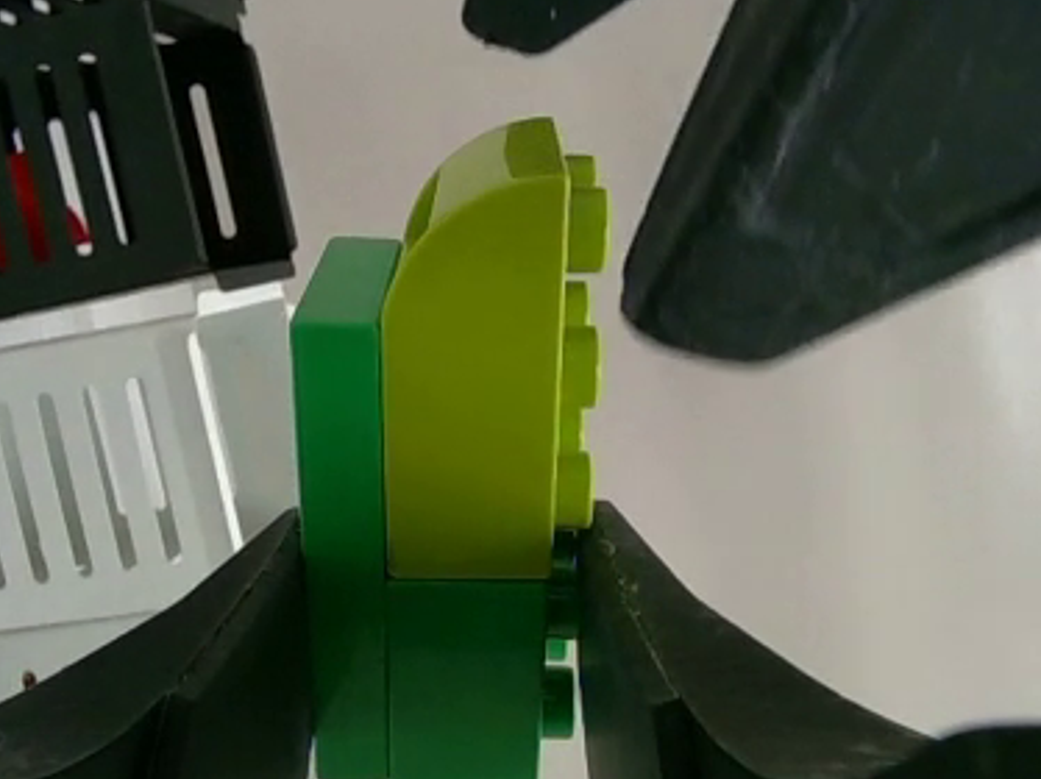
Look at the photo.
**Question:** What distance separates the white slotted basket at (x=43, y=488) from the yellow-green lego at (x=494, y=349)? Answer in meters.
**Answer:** Roughly 0.215 m.

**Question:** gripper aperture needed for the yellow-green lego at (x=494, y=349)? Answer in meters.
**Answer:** 0.025 m, roughly.

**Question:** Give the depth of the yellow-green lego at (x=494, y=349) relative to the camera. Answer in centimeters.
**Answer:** Close to 11.8 cm.

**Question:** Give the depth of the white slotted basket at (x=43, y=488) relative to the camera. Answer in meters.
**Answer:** Maybe 0.293 m.

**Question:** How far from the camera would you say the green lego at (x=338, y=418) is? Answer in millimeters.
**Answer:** 121 mm, roughly.

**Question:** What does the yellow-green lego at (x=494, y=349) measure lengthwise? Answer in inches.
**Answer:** Around 2.1 in, longest side.

